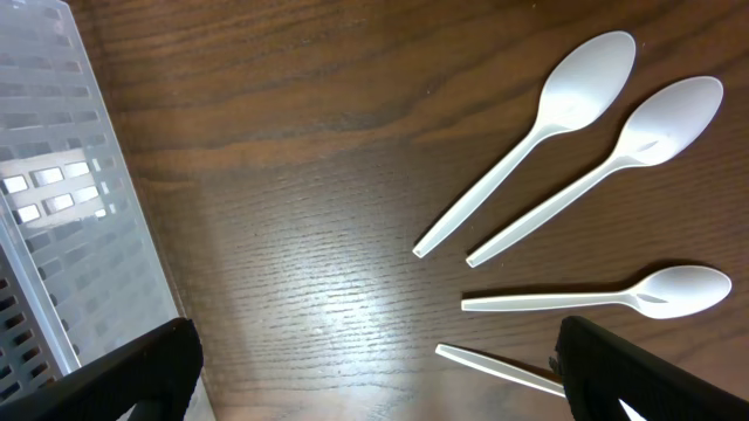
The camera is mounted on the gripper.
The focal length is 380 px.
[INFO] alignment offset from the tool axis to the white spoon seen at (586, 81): Right by 4.6 inches, up by 1.9 inches
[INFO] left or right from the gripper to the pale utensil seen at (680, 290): Right
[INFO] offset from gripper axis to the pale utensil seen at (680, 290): Right by 7.6 inches, down by 2.9 inches
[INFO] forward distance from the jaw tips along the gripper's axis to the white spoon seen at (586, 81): 5.7 inches
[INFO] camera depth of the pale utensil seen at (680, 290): 9.3 inches
